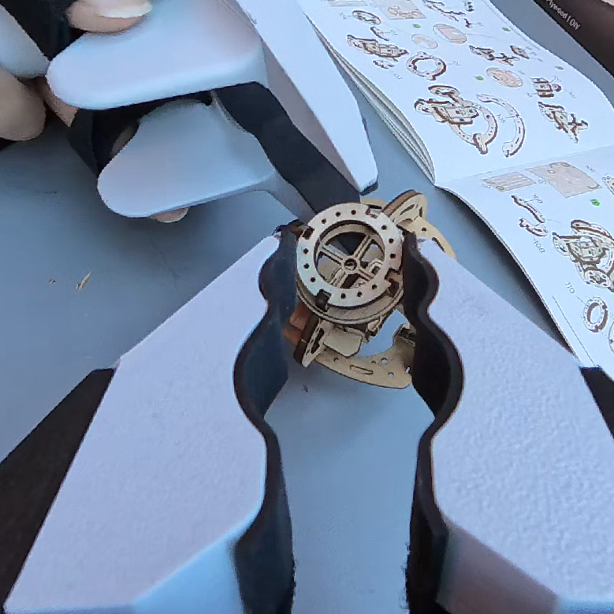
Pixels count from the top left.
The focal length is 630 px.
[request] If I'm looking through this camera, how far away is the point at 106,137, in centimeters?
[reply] About 19.4 centimeters from the camera.
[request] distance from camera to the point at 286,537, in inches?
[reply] Maybe 3.2 inches.
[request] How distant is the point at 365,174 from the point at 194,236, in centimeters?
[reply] About 9.8 centimeters.
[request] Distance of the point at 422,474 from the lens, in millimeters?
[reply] It's about 77 millimeters away.
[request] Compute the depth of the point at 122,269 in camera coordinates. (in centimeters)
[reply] Roughly 21.0 centimeters.
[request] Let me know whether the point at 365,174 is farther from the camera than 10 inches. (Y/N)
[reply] N
